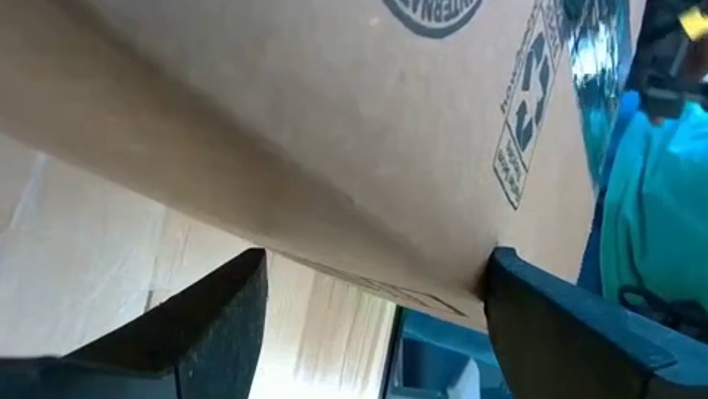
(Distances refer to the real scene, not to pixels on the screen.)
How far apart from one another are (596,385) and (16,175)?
4.29 inches

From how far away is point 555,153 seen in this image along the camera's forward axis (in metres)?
0.134

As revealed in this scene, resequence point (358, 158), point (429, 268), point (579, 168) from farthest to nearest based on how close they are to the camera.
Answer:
point (579, 168) → point (429, 268) → point (358, 158)

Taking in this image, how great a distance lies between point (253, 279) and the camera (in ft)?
0.295

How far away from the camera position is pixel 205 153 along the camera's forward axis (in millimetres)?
62

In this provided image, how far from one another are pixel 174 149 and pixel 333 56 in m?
0.025

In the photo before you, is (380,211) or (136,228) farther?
(136,228)

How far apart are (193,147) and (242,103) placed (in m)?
0.015

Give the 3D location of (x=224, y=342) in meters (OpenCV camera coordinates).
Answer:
(-0.021, 0.023, 0.076)

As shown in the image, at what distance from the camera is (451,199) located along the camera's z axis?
0.291 feet

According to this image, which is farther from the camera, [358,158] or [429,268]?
[429,268]

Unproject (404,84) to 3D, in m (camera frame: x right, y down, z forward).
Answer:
(0.007, -0.017, 0.072)

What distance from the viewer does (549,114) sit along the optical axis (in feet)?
0.413

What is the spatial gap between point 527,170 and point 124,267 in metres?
0.104

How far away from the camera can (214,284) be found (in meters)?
0.082

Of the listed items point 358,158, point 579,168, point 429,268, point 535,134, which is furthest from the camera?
point 579,168

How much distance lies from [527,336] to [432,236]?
23mm

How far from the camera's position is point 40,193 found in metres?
0.097

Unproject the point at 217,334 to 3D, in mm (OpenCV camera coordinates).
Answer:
(-21, 21, 71)

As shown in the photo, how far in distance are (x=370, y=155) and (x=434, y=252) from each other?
28mm

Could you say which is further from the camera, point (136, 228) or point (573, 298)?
point (136, 228)

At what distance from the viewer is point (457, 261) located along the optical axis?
0.095 metres

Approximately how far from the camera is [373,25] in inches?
2.53
